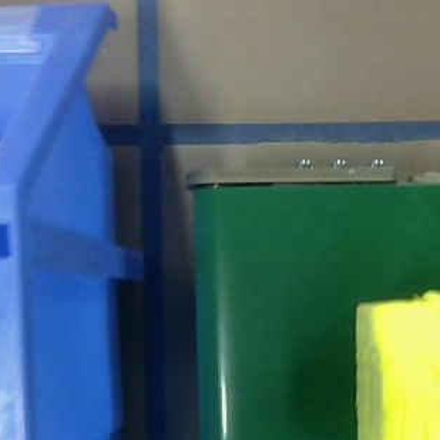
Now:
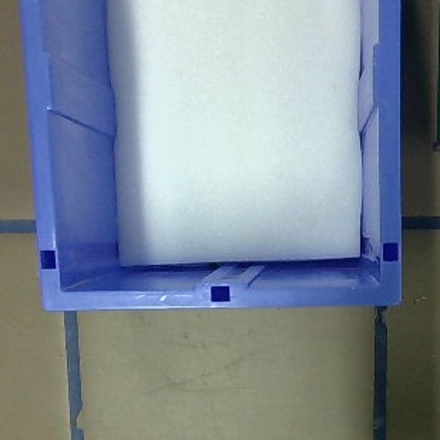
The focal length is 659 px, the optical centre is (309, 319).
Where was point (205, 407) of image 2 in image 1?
out of view
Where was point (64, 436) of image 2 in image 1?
out of view
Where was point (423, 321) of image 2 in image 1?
out of view
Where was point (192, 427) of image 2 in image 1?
out of view
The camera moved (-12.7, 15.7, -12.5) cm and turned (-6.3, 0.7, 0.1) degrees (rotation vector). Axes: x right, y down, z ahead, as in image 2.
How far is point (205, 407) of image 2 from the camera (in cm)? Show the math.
Same point in image 1: out of view, so can't triangulate
Estimated depth ~ 51.8 cm
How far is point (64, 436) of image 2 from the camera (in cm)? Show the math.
Same point in image 1: out of view, so can't triangulate
Estimated depth ~ 52.4 cm
